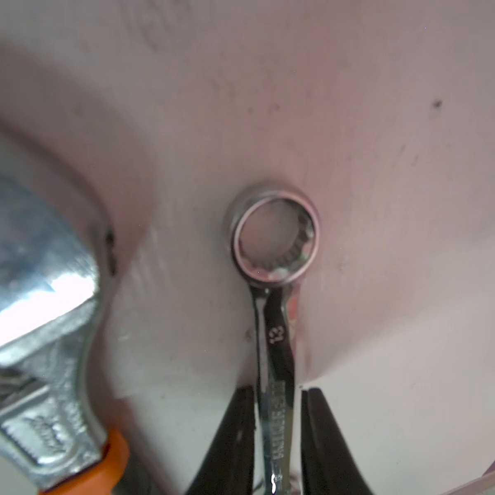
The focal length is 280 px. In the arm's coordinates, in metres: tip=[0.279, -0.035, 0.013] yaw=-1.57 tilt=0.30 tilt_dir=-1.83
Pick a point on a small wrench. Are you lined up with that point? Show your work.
Small wrench: pixel (273, 275)
Spot straight below the gripper: (288, 405)
Offset right in the image ≈ -0.003 m
Offset up in the image ≈ 0.051 m
Image right, in the arm's axes = (cos(yaw), sin(yaw)) = (cos(-1.57), sin(-1.57)) = (0.001, -1.000)
Image up, in the arm's axes = (-sin(yaw), cos(yaw)) = (1.000, 0.001)
Move = offset right × image right + offset up × image up = -0.003 × (0.001, -1.000) + 0.051 × (1.000, 0.001) = (0.051, 0.003) m
Target = tip + move = (0.279, -0.035) + (0.051, 0.003) = (0.330, -0.032) m
Distance to move = √(0.051² + 0.003²) = 0.051 m
Lined up (within 0.02 m)? 0.051 ≥ 0.02, so no
